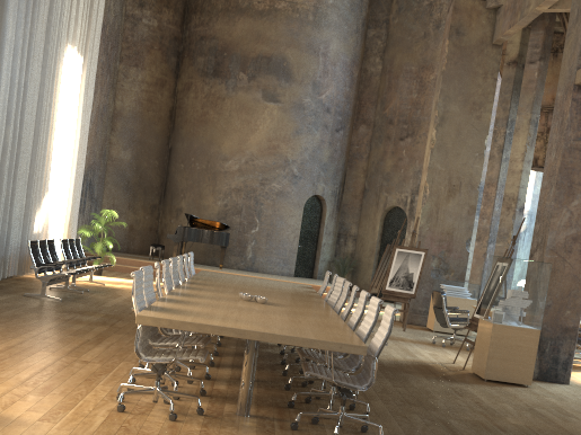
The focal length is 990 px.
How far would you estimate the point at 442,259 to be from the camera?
19985 mm

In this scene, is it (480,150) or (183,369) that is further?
(480,150)

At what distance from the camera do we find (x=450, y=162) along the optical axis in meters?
20.0

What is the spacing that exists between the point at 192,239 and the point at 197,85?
472 cm

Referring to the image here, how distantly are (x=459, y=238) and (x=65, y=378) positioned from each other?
12998mm

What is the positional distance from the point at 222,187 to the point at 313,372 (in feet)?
64.0

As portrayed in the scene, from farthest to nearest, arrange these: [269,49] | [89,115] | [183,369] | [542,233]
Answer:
[269,49], [89,115], [542,233], [183,369]

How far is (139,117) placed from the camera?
26944mm

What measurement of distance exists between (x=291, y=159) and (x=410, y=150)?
3223 mm

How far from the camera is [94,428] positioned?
252 inches

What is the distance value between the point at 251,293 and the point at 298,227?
1611 cm

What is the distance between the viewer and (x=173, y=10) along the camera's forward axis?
27.6 m

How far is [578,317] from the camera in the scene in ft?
42.8

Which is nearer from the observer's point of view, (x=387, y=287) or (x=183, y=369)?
(x=183, y=369)

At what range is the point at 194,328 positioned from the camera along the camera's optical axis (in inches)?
265

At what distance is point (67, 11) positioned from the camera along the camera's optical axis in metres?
18.8

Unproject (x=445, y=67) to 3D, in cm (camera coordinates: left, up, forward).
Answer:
(-303, 292, 2005)

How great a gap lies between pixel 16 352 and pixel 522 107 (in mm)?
12746

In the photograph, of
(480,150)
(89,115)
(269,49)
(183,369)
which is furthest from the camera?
(269,49)

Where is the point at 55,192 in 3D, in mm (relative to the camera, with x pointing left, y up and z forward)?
(4603, 490, 19521)

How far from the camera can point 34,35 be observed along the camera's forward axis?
53.6ft

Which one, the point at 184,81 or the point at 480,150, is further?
the point at 184,81

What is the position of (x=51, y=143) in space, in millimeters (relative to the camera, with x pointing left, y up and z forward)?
(4472, 1367, 18705)
